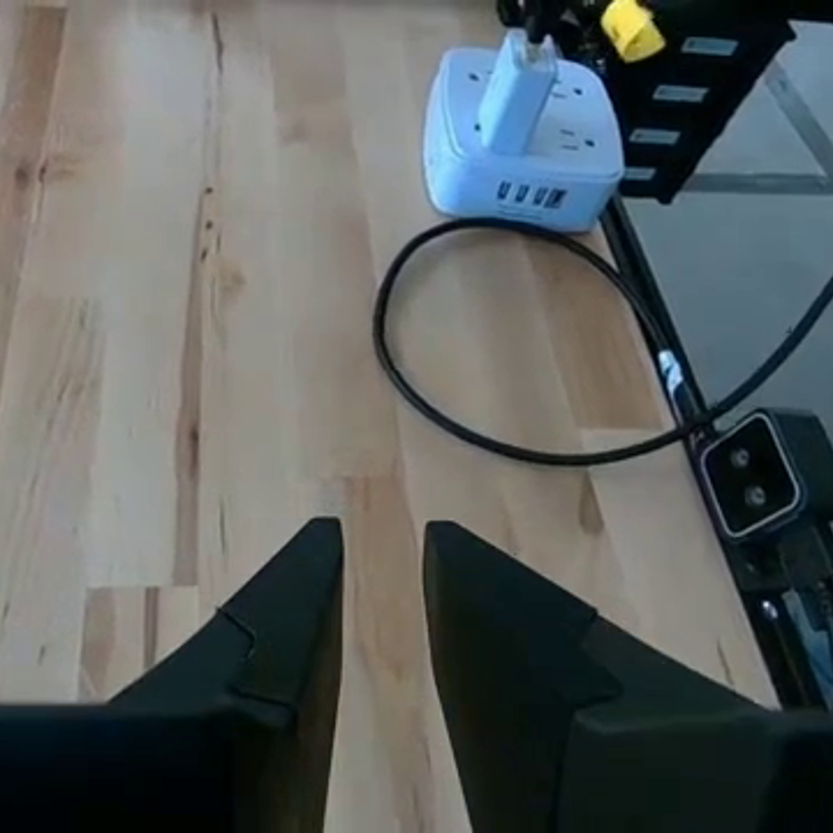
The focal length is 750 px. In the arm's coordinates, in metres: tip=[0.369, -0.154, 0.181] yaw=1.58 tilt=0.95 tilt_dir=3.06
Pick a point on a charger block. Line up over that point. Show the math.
Charger block: at (544, 186)
Spot straight below the gripper: (284, 775)
Offset right in the image ~ 0.131 m
Offset up in the image ~ 0.282 m
Image right, in the arm's axes = (cos(yaw), sin(yaw)) = (cos(1.58), sin(1.58)) = (-0.009, 1.000)
Image up, in the arm's axes = (-sin(yaw), cos(yaw)) = (-1.000, -0.009)
Move = offset right * image right + offset up * image up = 0.131 * (-0.009, 1.000) + 0.282 * (-1.000, -0.009) = (-0.283, 0.128) m
New position = tip + move = (0.369, -0.154) + (-0.283, 0.128) = (0.086, -0.026) m
Distance to move = sqrt((-0.283)**2 + 0.128**2) = 0.311 m
Already lined up (within 0.02 m)? 0.311 >= 0.02, so no
